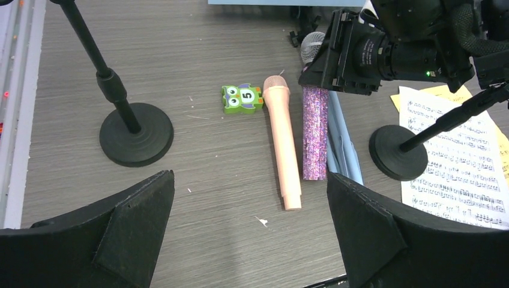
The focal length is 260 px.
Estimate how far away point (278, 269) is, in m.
0.37
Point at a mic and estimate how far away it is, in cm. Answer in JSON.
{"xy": [315, 95], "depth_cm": 40.6}
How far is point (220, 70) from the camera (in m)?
0.49
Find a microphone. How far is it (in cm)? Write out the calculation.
Position in the image: (276, 91)
Edge pixels: (274, 75), (289, 209)
Apparent span = sqrt((289 - 274)^2 + (209 - 75)^2) = 135 px
Actual span: about 22.8 cm
Depth = focal length * actual span / apparent span = 260 * 22.8 / 135 = 43.9 cm
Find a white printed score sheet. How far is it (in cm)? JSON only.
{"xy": [460, 190], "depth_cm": 46.8}
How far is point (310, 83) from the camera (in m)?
0.39
